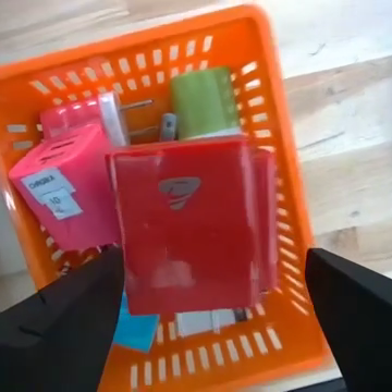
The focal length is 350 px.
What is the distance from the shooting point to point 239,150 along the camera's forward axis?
0.105 m

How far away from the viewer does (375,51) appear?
18.5cm

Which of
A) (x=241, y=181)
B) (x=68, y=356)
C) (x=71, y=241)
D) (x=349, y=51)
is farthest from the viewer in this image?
(x=349, y=51)

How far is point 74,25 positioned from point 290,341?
178 mm

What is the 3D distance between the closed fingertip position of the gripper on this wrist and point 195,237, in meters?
0.010

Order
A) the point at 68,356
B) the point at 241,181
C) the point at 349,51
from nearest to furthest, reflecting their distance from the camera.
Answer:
the point at 68,356 < the point at 241,181 < the point at 349,51

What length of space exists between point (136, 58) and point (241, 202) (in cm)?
7.0

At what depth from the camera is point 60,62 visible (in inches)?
4.72

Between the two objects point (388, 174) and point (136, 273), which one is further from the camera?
point (388, 174)

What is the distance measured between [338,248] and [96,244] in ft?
0.459

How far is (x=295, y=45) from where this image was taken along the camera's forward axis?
7.10 inches

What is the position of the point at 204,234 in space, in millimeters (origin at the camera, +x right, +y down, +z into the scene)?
(2, 12, 110)

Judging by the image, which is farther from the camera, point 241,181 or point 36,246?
point 36,246

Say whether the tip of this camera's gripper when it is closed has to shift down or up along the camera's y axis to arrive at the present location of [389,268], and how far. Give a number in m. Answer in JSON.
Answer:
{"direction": "down", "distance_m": 0.022}

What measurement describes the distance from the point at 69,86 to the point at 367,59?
15.0 cm

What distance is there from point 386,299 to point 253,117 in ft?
0.321

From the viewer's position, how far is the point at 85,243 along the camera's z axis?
0.421 feet

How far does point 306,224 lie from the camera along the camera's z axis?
0.451 ft

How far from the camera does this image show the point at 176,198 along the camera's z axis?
107mm

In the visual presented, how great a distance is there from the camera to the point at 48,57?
4.68 inches

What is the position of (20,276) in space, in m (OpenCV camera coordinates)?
(-0.097, 0.044, 0.190)

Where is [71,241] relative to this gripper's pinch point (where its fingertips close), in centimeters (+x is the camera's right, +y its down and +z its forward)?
(-5.3, -0.3, 1.8)

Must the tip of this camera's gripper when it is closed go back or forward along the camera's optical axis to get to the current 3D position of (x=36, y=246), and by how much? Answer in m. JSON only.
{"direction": "forward", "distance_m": 0.019}

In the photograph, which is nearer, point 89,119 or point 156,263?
point 156,263

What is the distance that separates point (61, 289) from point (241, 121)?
113mm

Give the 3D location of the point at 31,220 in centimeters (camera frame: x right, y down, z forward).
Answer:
(-6.1, 0.9, 12.9)

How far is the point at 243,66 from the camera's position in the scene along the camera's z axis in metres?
0.147
